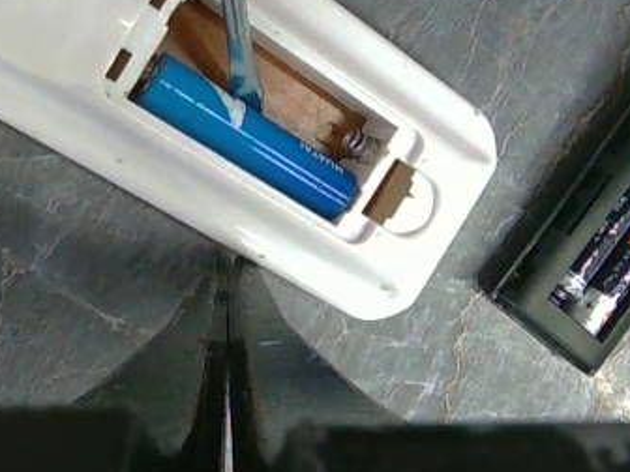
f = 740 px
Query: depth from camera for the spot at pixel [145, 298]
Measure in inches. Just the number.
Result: 5.8
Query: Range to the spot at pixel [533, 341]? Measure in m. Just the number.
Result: 0.190
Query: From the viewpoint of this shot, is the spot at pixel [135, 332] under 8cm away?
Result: no
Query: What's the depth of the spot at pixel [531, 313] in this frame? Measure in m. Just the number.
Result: 0.173
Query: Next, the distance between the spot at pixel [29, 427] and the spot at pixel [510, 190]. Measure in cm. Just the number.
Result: 15.5
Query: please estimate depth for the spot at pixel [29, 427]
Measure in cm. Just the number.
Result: 3.3
